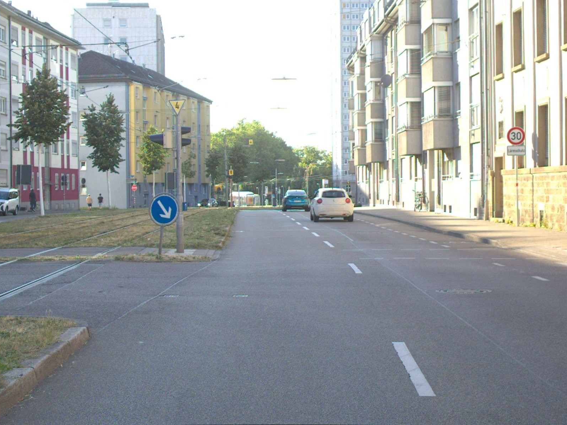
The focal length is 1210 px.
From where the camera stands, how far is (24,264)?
75.5ft

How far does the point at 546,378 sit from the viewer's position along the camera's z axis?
9.72 meters

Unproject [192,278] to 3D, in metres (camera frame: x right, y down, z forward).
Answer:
(-1.46, 1.06, 19.49)

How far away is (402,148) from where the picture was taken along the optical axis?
3029 inches

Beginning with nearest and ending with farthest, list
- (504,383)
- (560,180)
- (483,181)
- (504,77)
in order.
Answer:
(504,383) < (560,180) < (504,77) < (483,181)

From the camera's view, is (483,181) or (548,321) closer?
(548,321)

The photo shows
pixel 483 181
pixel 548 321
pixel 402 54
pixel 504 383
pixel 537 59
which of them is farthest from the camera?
pixel 402 54

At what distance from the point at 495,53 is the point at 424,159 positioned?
20667 millimetres

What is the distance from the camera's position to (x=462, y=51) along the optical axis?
53.5m

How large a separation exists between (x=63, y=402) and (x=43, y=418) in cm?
62

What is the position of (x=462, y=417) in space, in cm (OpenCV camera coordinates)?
(120, 136, 814)

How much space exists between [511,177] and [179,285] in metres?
28.7

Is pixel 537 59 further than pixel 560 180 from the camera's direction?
Yes

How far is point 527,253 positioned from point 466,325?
14889mm

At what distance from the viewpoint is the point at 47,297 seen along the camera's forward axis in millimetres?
16037

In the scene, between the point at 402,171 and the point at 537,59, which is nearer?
the point at 537,59

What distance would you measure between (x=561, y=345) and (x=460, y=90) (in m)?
42.7

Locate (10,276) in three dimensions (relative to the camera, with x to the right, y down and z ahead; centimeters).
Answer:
(-447, 103, 1983)

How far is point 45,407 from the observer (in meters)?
8.16

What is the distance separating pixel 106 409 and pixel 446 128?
46388mm

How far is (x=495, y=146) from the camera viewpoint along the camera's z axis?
4637 cm

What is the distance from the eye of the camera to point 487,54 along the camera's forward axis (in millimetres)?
47888

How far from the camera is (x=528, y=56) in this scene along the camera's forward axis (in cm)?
4131
